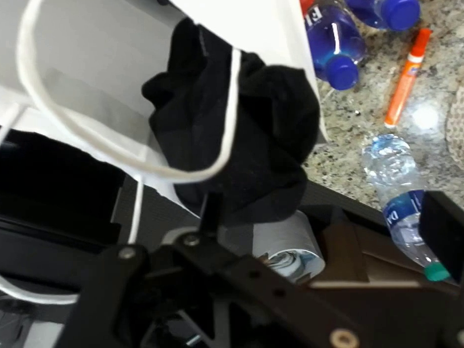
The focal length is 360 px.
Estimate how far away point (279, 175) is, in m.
0.191
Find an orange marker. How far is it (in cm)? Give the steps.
Position in the image: (416, 54)
Edge pixels: (388, 127), (426, 28)
Size in pixels = √((426 - 388)² + (127 - 28)²) = 106 px
Physical size ≈ 12.7 cm
Depth = focal length × physical size / size in pixels = 360 × 12.7 / 106 = 43.1 cm
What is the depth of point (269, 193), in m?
0.193
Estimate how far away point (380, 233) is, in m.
2.326
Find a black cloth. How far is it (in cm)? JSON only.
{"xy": [260, 181], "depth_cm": 19.1}
